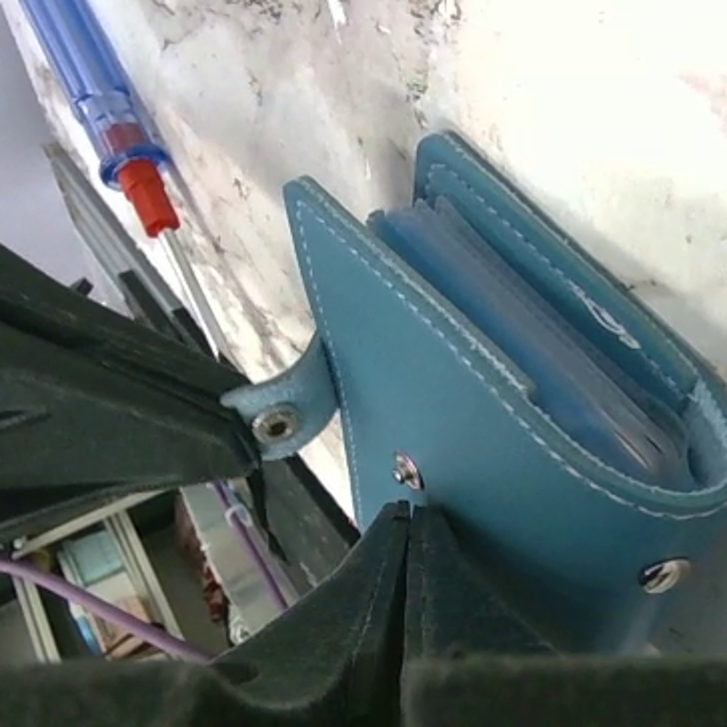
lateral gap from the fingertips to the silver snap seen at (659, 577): 3.1cm to the right
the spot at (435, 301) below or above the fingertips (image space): above
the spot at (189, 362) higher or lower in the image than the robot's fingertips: higher
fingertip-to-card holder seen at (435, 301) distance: 5.5cm
